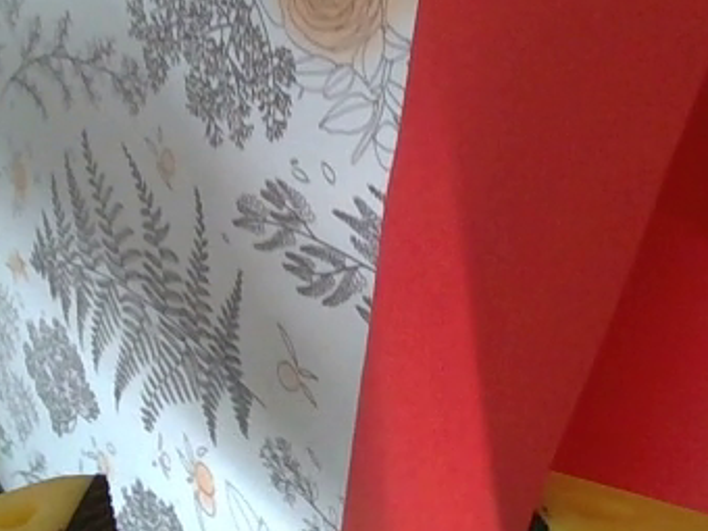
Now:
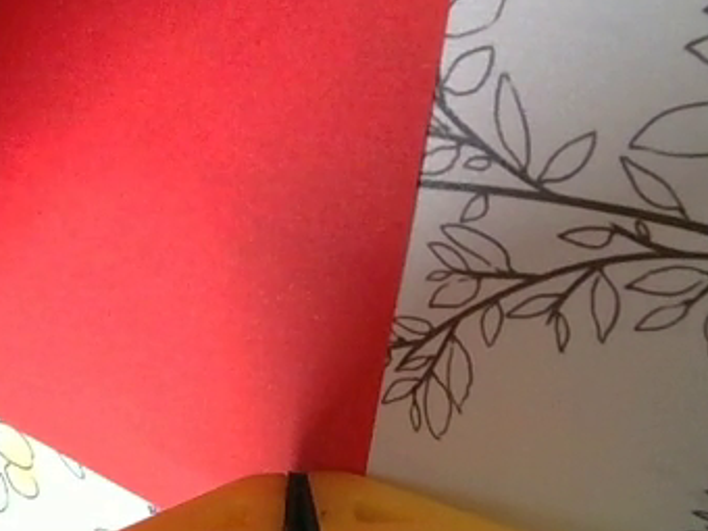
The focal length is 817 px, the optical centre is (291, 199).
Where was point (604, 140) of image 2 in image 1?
out of view
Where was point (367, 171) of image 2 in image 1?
out of view
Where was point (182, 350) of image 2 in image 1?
out of view
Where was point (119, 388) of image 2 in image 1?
out of view
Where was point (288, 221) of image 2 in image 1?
out of view
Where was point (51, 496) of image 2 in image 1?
out of view
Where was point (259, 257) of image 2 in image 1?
out of view
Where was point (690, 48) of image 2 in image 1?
out of view
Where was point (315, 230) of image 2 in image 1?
out of view
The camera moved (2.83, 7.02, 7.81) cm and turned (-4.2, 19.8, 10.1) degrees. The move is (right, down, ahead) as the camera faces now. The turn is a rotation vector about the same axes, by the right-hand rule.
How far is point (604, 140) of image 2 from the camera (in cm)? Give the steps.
Match in image 1: out of view, so can't triangulate
Depth ≈ 6.4 cm
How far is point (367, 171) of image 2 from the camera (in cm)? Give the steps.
Match in image 1: out of view, so can't triangulate
Depth ≈ 7.4 cm
